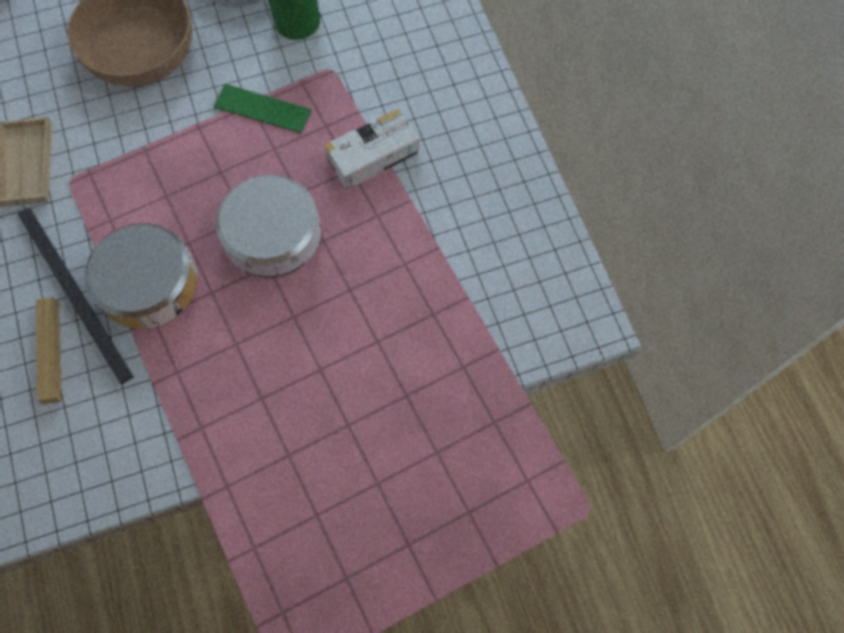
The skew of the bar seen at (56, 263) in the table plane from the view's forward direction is 36 degrees.
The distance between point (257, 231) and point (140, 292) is 11 cm.
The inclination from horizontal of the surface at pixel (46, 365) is 0 degrees.
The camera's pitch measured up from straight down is 21 degrees.
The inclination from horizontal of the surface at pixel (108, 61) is 0 degrees.
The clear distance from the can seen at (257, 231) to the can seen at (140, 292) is 3 cm.
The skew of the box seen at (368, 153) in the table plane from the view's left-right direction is 30 degrees.
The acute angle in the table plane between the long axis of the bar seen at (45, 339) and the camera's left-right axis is 80 degrees.
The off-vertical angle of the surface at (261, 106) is 90 degrees.
